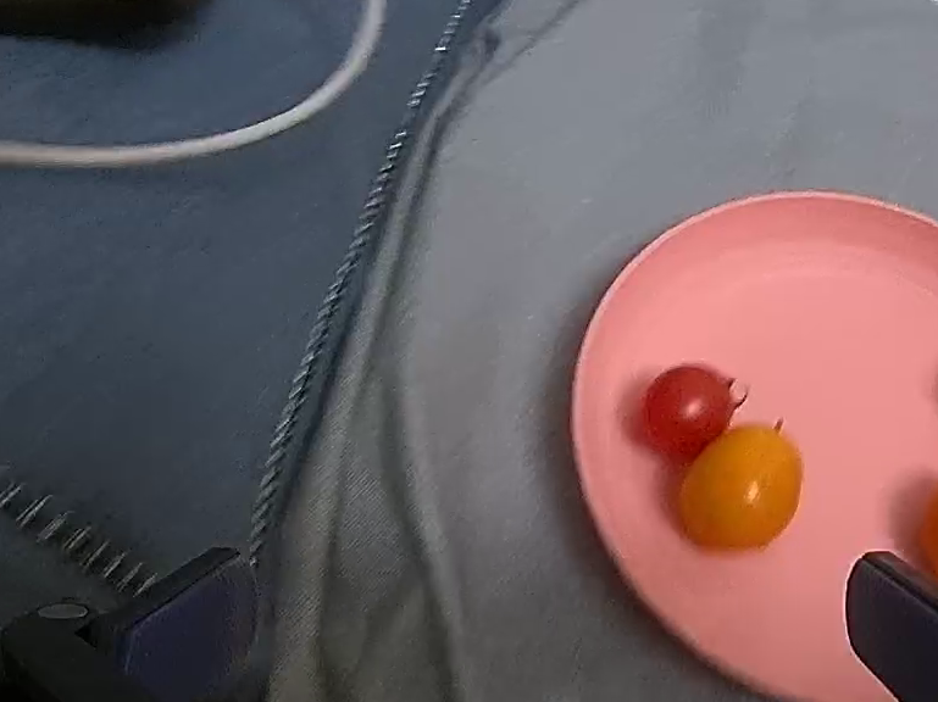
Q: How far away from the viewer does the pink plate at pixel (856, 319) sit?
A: 328 millimeters
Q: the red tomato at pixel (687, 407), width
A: 28 millimeters
